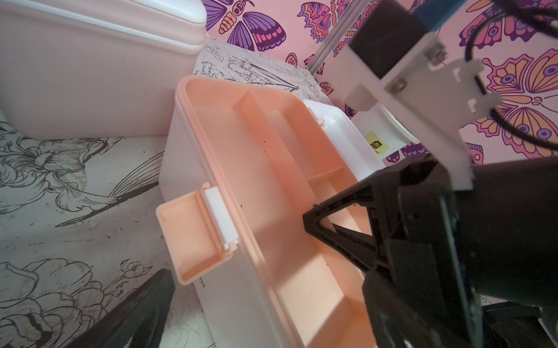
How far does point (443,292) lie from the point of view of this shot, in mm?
74mm
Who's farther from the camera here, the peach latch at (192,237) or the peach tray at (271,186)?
The peach tray
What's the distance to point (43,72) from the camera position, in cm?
14.0cm
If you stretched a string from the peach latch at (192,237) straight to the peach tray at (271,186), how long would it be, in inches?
3.7in
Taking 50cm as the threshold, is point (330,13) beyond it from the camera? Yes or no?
Yes
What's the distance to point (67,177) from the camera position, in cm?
18.6cm
